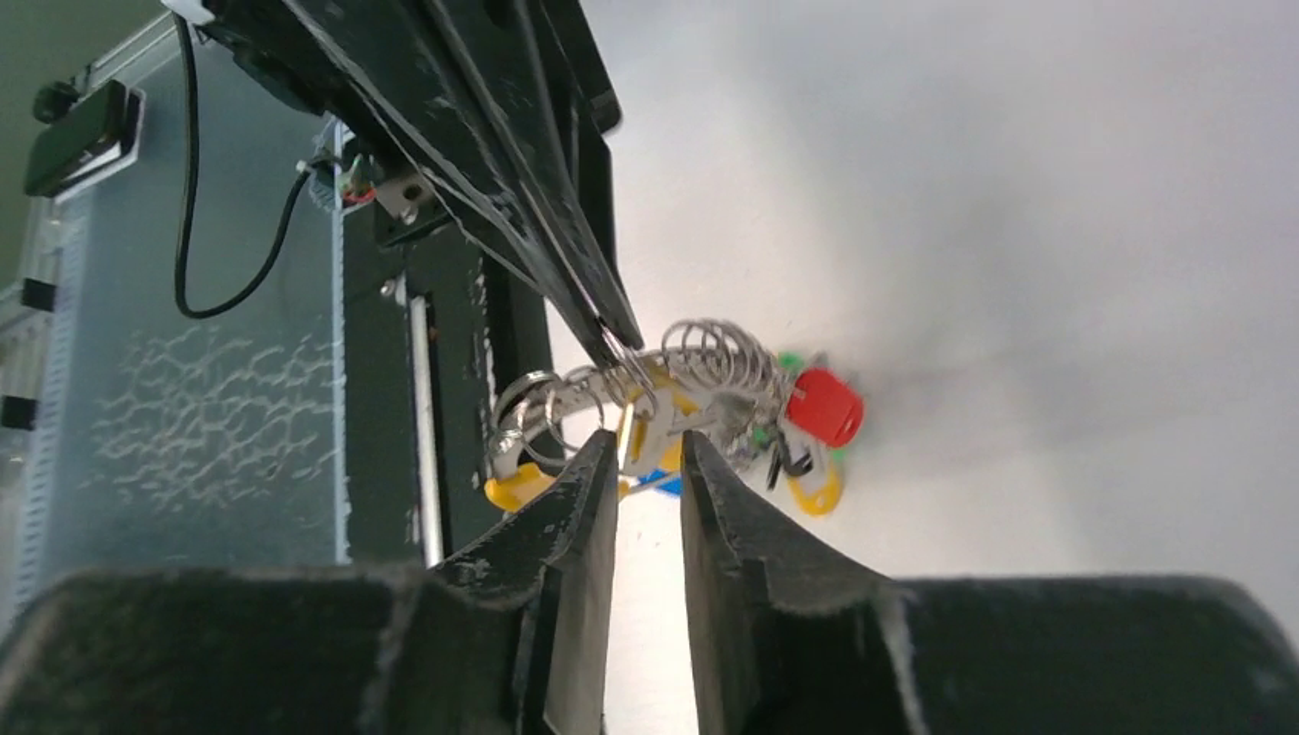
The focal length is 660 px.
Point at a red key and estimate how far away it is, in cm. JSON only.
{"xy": [827, 406], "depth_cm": 24.0}
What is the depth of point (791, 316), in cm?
33.0
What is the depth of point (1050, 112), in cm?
30.3
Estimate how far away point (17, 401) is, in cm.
59.9
